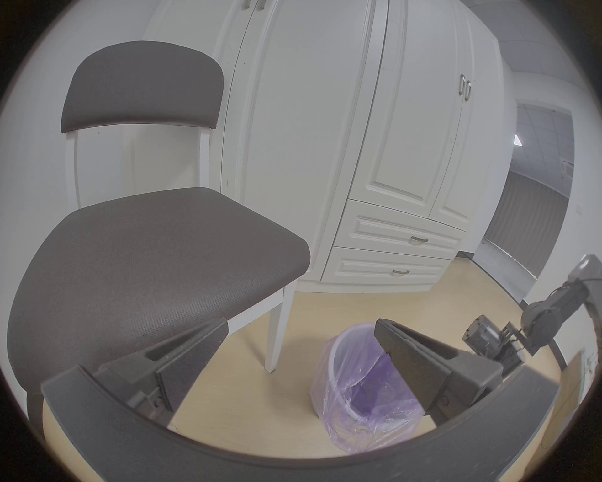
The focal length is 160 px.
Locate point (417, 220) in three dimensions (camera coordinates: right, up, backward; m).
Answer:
(0.477, 0.087, -0.575)

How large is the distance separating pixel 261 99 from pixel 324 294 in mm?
768

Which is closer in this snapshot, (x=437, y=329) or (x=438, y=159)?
(x=438, y=159)

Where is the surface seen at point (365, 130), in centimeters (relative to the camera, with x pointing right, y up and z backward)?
(19.1, 32.9, -40.6)

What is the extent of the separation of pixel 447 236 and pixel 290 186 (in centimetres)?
79.8

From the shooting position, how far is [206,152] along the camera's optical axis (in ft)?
1.168

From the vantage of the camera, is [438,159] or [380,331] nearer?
[380,331]

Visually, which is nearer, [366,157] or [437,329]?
[366,157]

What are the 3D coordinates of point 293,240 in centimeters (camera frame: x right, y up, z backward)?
(-0.9, 0.2, -20.9)

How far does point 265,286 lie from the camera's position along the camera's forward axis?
0.142 metres

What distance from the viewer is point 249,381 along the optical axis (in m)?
0.360

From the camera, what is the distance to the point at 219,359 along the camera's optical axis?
39.3cm

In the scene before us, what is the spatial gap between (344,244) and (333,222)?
10.4cm

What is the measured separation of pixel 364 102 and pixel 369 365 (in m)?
0.715

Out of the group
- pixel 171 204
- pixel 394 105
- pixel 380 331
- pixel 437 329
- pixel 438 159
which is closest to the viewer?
pixel 380 331

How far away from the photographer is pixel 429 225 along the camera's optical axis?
1.946 feet

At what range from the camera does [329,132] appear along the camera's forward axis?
405 millimetres

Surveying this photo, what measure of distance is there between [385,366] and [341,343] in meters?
0.157

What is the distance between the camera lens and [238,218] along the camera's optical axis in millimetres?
233

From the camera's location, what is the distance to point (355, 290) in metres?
0.756

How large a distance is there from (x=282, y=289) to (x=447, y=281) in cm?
147.0

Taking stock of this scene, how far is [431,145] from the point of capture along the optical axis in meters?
0.432

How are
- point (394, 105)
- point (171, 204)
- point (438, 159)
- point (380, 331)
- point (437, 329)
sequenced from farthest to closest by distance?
point (437, 329), point (438, 159), point (394, 105), point (171, 204), point (380, 331)
